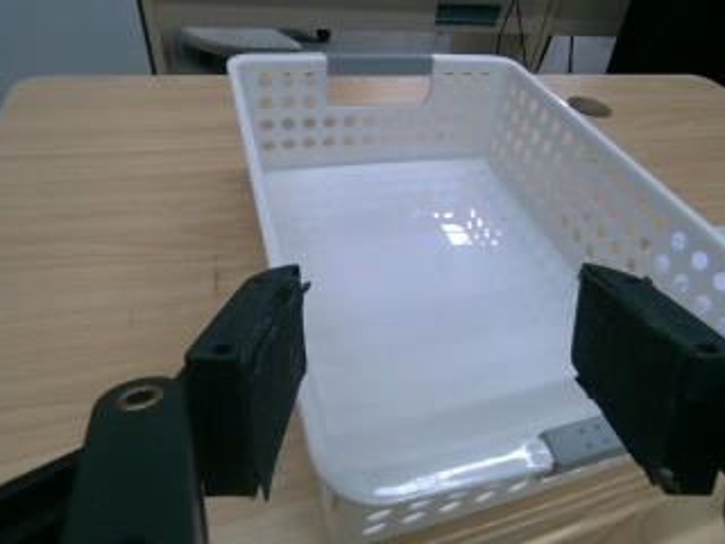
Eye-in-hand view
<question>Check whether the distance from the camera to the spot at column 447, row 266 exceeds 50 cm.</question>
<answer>no</answer>
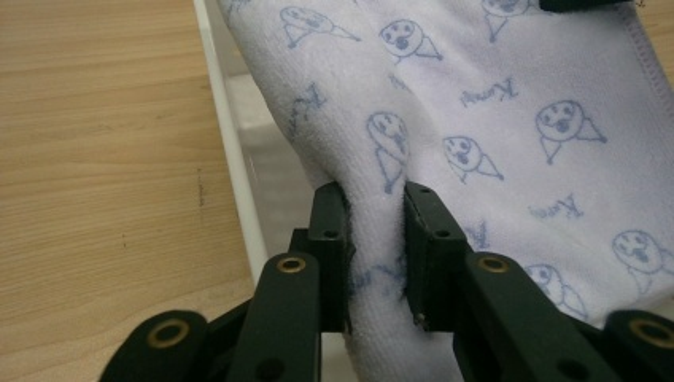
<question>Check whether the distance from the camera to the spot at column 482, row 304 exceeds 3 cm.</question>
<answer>yes</answer>
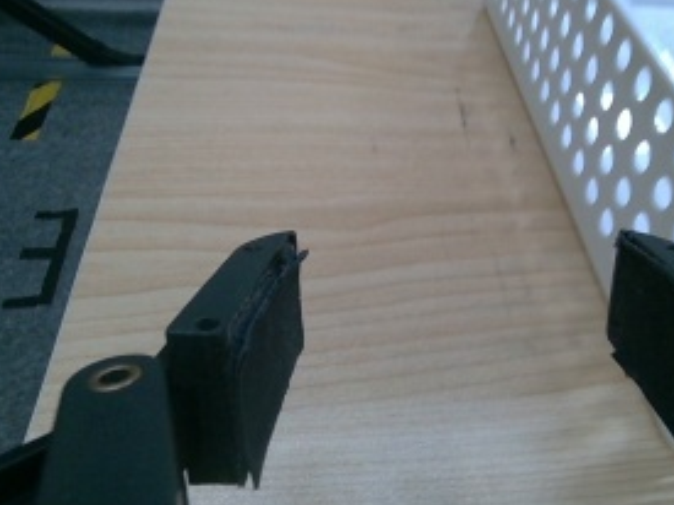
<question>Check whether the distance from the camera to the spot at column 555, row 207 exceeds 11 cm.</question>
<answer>yes</answer>
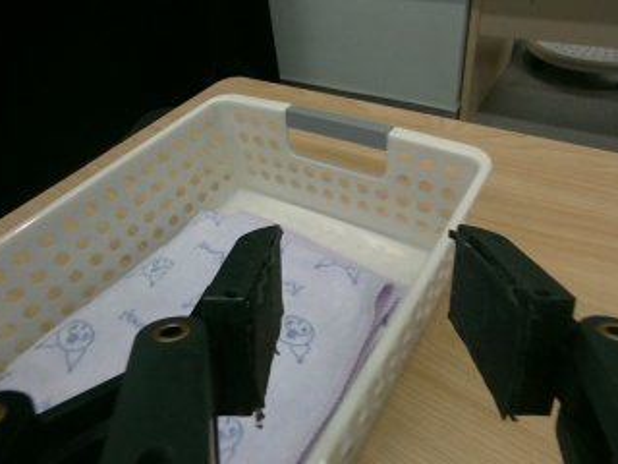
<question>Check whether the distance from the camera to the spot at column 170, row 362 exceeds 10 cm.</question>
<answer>no</answer>
